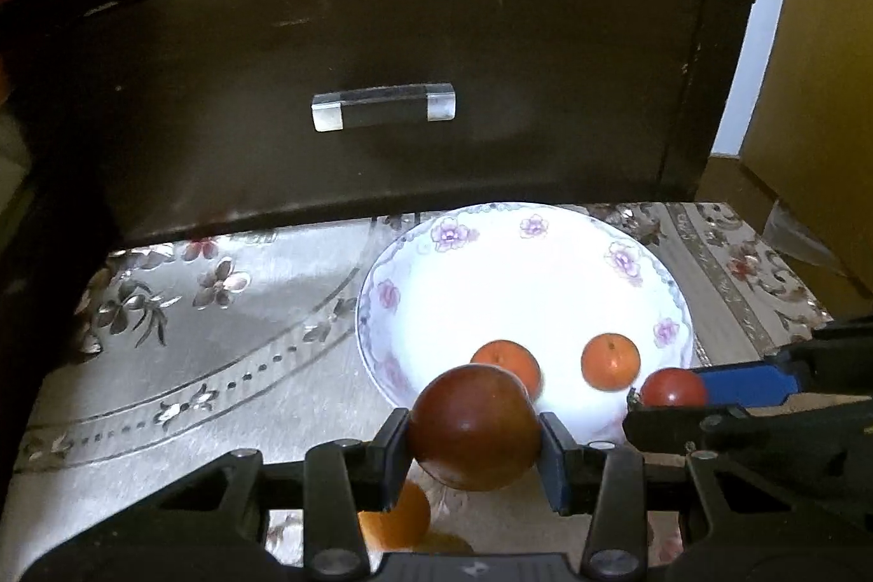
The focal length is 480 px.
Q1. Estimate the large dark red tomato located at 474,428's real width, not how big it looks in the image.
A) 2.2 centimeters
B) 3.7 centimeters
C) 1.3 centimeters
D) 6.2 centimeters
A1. B

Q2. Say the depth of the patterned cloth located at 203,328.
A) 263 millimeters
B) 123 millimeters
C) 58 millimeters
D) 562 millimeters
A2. A

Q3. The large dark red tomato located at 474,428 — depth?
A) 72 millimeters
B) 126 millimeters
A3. B

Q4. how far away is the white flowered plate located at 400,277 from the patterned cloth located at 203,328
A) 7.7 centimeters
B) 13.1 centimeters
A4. B

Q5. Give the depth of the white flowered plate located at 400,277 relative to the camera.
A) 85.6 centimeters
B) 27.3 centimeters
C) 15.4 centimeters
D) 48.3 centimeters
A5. B

